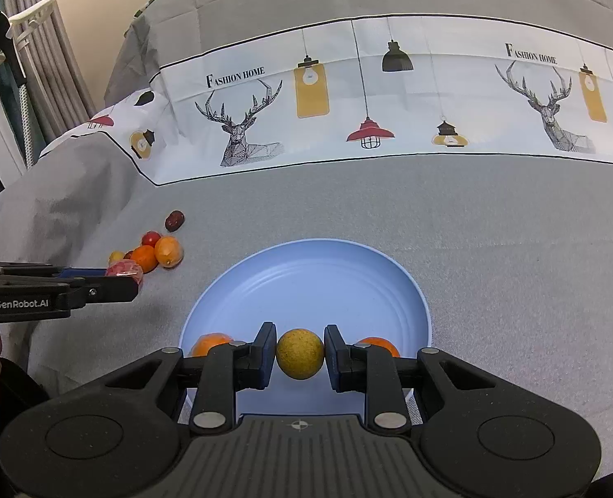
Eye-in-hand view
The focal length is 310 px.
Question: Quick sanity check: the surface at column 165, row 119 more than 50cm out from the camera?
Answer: Yep

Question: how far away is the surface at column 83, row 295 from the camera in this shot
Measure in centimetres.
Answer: 15.9cm

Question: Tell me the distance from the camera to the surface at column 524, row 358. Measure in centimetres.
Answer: 18.6cm

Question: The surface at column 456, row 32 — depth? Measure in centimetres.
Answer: 42.9cm

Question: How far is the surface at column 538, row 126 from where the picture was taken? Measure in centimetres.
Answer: 42.2cm

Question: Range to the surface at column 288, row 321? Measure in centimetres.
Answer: 26.2cm

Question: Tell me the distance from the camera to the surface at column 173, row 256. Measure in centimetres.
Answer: 34.9cm

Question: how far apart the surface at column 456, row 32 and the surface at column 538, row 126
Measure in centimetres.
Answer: 23.5cm

